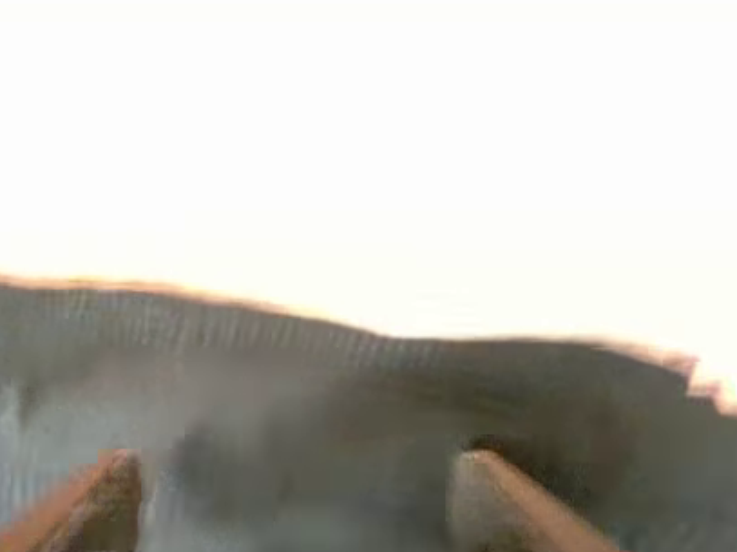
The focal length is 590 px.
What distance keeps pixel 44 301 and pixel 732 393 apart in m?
0.203

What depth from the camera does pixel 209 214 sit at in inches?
7.43

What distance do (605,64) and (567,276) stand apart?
2.52 inches

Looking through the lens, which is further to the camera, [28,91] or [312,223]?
[28,91]

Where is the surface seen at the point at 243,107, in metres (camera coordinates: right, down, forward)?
(-0.042, -0.057, 0.194)

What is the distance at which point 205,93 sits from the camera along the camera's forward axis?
197 millimetres

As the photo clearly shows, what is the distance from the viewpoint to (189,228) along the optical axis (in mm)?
189

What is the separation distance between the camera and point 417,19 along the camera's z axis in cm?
19.0

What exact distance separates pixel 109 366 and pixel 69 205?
0.063 metres

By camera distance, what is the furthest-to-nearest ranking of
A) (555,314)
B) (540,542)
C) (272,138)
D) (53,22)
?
1. (53,22)
2. (272,138)
3. (555,314)
4. (540,542)

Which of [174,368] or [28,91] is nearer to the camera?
[174,368]

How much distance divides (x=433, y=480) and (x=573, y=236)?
7.7 cm

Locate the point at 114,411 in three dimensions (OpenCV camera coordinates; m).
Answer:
(-0.078, 0.042, 0.174)

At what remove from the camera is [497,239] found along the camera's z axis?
0.570 ft

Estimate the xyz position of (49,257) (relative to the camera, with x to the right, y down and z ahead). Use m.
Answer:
(-0.113, -0.006, 0.195)

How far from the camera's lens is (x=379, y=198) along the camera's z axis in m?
0.181

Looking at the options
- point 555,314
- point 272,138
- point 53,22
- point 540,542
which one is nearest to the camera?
point 540,542

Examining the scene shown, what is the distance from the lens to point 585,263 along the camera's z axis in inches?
6.66

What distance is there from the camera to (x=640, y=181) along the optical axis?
17.1 cm

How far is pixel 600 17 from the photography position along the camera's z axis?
18.1 cm

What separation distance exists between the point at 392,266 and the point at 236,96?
8.0cm

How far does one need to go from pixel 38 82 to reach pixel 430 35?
5.78 inches
